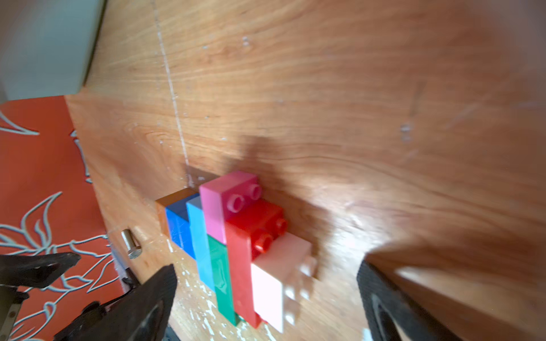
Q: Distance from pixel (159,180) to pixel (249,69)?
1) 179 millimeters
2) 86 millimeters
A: 1)
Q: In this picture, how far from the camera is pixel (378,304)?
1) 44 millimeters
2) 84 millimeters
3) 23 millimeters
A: 2)
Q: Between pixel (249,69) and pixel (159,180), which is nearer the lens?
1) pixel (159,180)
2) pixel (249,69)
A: 2)
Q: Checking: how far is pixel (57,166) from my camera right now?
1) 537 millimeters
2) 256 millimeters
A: 1)
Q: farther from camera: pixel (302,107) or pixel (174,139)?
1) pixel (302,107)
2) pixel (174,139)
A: 2)
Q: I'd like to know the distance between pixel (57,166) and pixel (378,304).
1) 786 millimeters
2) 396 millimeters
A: 1)
